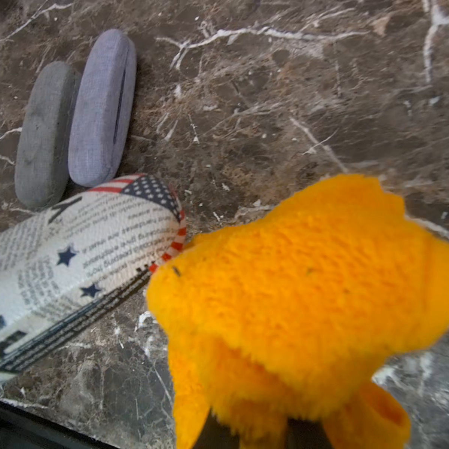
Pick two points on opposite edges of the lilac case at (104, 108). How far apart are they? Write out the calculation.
Real size ≈ 5.7 cm
Edges: (76, 102), (131, 114)
Apparent size = sqrt((131 - 76)^2 + (114 - 102)^2) = 56 px
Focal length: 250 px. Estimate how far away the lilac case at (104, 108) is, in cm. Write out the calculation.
Distance from the camera = focal length * real size / apparent size = 250 * 5.7 / 56 = 25.4 cm
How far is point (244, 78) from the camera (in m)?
0.24
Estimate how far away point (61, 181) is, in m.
0.30
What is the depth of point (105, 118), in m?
0.25
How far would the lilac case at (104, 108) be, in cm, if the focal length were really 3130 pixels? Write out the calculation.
Distance from the camera = focal length * real size / apparent size = 3130 * 5.7 / 56 = 318.6 cm
